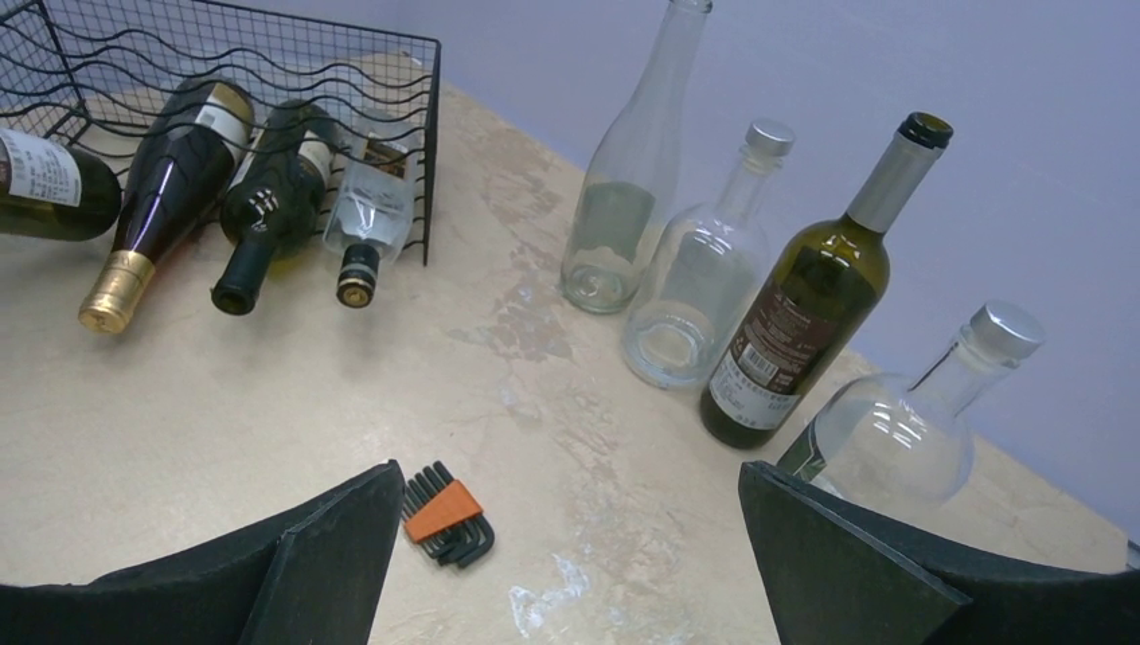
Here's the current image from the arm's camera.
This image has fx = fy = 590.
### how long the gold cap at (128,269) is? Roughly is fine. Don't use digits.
Seven centimetres

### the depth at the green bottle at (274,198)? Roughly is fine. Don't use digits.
Fifty centimetres

